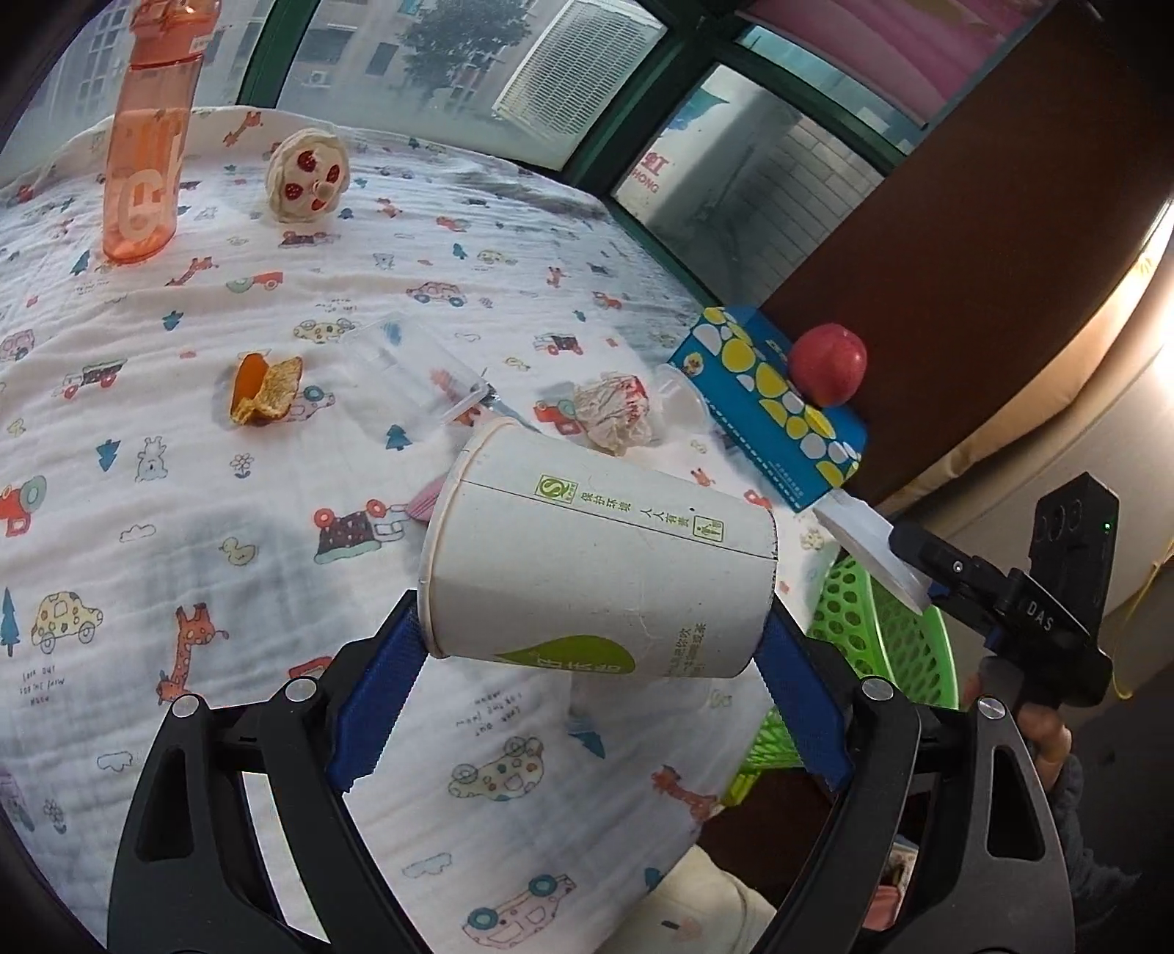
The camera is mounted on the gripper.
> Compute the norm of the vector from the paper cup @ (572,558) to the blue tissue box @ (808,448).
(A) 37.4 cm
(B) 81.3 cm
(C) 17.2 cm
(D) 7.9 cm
A
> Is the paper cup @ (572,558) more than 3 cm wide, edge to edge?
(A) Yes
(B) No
A
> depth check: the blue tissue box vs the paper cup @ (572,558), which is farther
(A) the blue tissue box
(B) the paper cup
A
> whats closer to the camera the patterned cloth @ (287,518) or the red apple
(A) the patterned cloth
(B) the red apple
A
